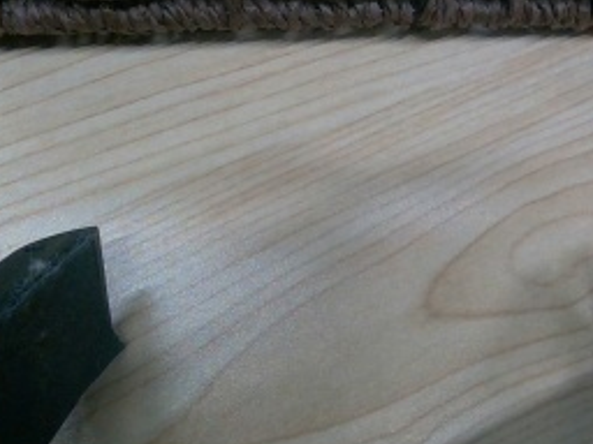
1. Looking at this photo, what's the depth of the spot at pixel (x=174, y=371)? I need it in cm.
It's roughly 9.2 centimetres from the lens.
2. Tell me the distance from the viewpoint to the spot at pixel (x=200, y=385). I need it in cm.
Looks like 9.1 centimetres.
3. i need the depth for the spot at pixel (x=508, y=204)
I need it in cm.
Looks like 10.7 centimetres.
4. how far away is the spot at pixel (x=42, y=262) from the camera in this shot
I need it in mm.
72 millimetres from the camera.
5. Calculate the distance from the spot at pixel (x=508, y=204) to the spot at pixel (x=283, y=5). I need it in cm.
I'd say 6.8 centimetres.
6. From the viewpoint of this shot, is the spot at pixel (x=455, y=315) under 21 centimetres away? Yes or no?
Yes
